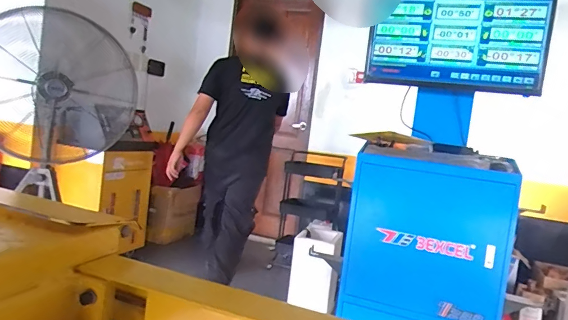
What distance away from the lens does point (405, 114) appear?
1771 millimetres

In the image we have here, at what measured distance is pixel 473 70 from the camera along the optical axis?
1622 mm

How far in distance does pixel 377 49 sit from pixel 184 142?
3.377 ft

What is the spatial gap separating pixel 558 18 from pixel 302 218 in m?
2.04

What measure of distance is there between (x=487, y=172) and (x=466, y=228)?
0.22 meters

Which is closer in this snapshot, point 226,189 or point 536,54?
point 536,54

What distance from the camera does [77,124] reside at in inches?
88.83

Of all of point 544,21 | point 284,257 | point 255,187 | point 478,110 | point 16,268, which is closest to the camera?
point 16,268

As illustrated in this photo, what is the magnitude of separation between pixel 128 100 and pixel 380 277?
5.501ft

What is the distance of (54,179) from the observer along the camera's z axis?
1994 mm

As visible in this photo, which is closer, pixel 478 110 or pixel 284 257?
pixel 478 110

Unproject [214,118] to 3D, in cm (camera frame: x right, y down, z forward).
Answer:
(-36.1, -21.3, 209.2)

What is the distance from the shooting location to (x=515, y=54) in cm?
156.2

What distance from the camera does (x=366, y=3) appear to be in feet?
5.73

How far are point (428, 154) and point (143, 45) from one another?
2.02 metres

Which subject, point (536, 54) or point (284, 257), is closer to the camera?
point (536, 54)

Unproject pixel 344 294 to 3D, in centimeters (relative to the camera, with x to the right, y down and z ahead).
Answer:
(24.1, 53.2, 158.3)

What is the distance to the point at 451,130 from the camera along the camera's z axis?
1732mm

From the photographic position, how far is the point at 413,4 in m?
1.67

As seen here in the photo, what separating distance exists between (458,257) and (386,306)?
0.33 metres

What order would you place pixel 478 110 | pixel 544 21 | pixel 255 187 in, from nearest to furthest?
pixel 544 21 < pixel 255 187 < pixel 478 110

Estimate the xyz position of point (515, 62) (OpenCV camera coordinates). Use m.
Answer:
(0.929, -0.390, 1.562)

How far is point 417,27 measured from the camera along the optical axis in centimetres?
167.8
